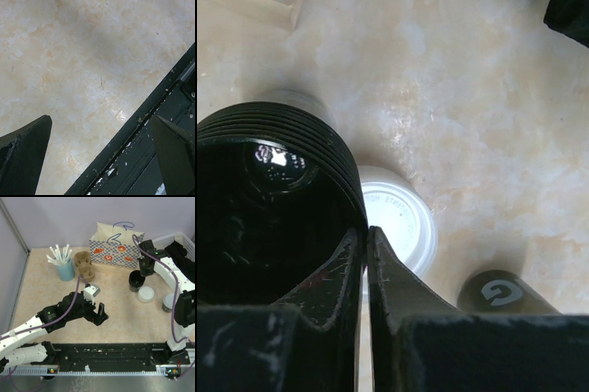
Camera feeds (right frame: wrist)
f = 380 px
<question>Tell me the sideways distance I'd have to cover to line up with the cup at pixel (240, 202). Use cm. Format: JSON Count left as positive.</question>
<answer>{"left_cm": 6.5}</answer>
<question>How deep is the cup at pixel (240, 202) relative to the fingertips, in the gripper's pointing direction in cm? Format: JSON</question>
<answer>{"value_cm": 3.8}</answer>
